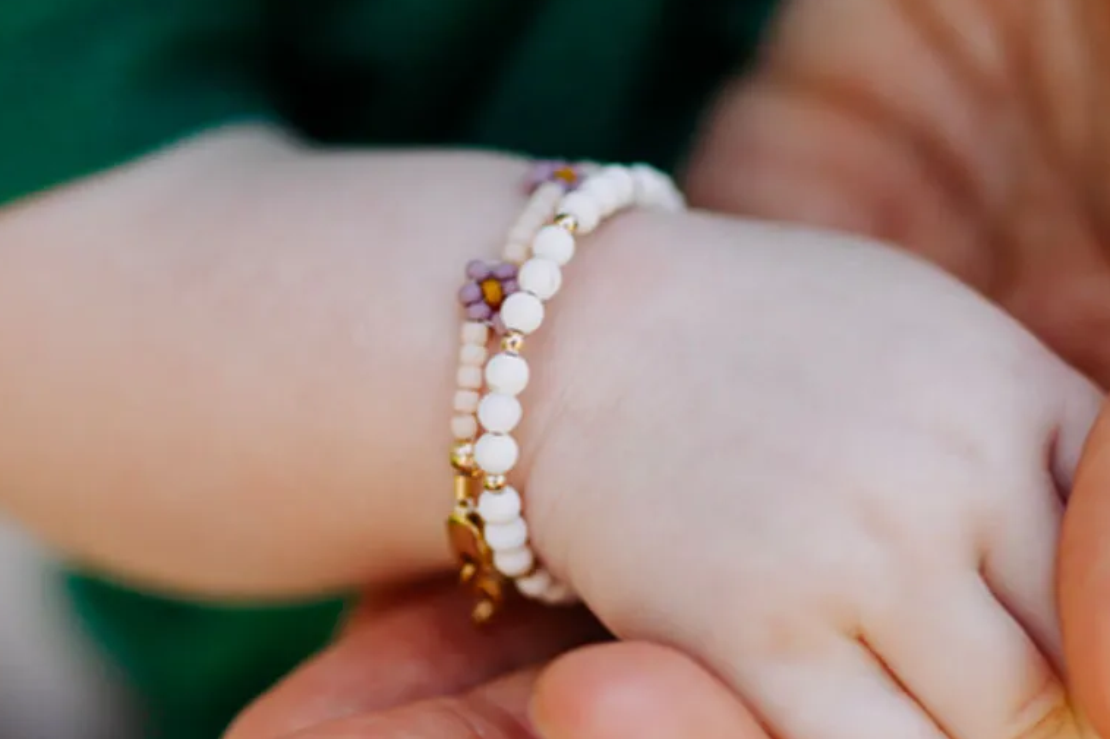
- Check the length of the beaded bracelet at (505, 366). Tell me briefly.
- It measures roughly 4.5 cm.
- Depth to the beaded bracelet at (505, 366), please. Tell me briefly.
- About 24.8 cm.
